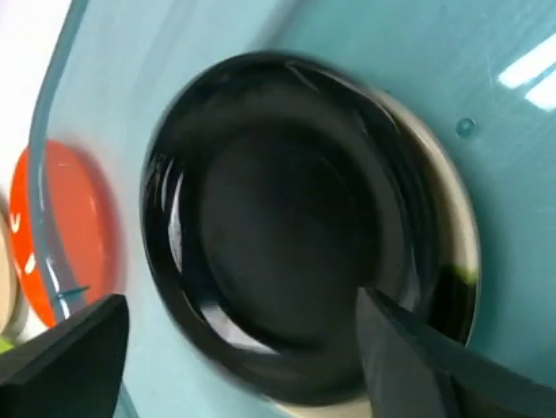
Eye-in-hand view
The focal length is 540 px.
spatial distance the black plate near (x=278, y=265) to the spot at (x=342, y=300): 3cm
the black plate near (x=278, y=265) distance from viewpoint: 19cm
depth of the cream plate near (x=460, y=236): 18cm
farther from lens, the spot at (x=41, y=308) or the spot at (x=513, y=71): the spot at (x=41, y=308)
